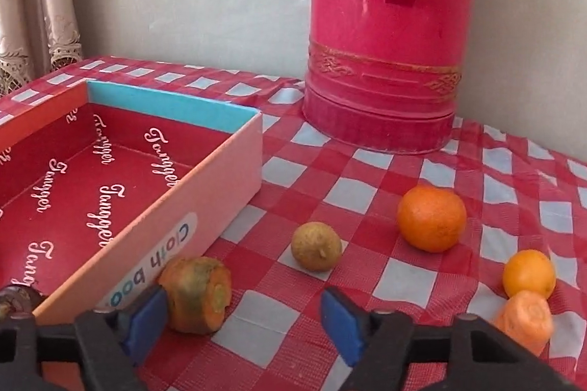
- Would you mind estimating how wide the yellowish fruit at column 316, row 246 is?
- Around 2.7cm
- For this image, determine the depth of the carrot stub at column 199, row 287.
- Around 15.3cm
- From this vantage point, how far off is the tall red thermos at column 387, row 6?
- Around 23.4cm
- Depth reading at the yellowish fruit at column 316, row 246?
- Around 18.6cm
